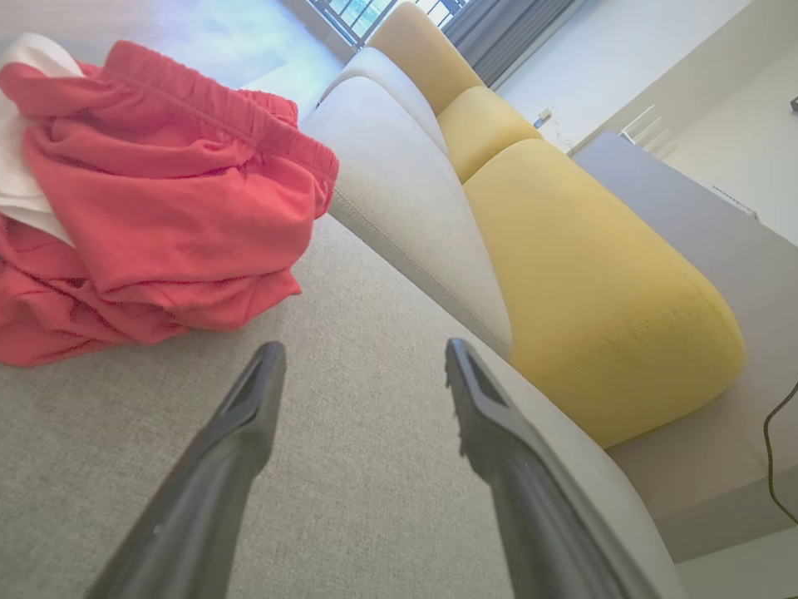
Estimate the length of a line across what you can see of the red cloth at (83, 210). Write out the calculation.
True size: about 11.1 cm
Edges: (60, 78), (108, 345)
Apparent size = sqrt((108 - 60)^2 + (345 - 78)^2) = 271 px
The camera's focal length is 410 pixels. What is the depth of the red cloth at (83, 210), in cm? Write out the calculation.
Distance from the camera = focal length * true size / apparent size = 410 * 11.1 / 271 = 16.8 cm
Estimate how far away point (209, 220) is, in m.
0.163
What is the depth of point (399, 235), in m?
0.689
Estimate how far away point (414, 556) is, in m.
0.245
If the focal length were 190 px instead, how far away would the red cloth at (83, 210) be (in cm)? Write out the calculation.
Distance from the camera = focal length * true size / apparent size = 190 * 11.1 / 271 = 7.8 cm
